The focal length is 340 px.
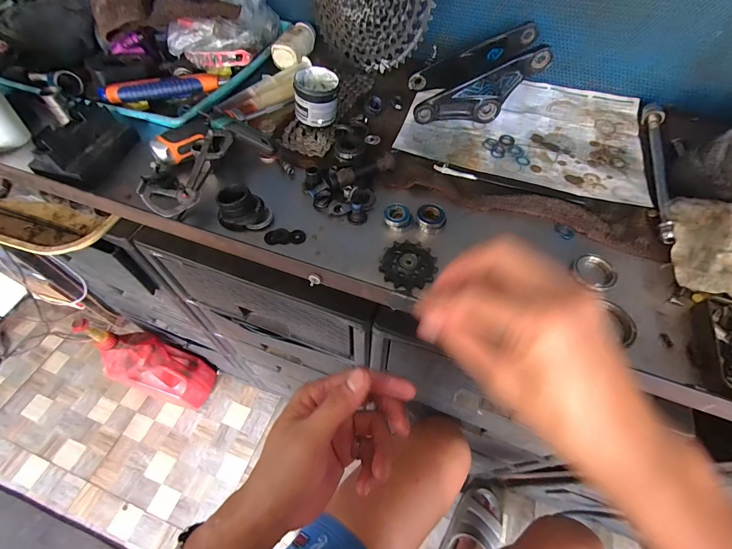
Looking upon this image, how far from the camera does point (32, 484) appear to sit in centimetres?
94.9

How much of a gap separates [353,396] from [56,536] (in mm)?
1149

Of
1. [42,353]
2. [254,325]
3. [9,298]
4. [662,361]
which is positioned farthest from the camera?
[9,298]

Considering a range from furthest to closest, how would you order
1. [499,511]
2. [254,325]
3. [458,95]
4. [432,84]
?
[499,511] > [254,325] > [432,84] > [458,95]

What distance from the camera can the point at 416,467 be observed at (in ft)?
1.685

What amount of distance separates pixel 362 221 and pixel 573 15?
390 millimetres

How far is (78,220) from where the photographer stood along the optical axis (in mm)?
515

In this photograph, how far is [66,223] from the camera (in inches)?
19.76

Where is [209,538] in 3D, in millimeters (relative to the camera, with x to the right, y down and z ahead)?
(-120, 203, 264)

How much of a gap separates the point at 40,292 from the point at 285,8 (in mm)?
1192

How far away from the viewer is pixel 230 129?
0.393 metres

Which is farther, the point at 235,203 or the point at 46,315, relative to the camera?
the point at 46,315

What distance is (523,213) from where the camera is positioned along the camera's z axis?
0.371m

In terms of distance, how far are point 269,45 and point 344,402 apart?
0.526 m

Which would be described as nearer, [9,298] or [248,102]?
[248,102]

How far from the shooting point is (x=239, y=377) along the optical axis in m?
1.145

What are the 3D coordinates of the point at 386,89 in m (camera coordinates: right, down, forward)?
(0.029, -0.265, 0.490)

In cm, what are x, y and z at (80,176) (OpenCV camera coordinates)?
(-30.8, -10.6, 37.1)

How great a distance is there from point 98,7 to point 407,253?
0.513 meters

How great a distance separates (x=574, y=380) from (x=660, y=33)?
492mm

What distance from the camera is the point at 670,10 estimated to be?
1.308 feet

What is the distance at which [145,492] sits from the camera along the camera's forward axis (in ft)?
3.144
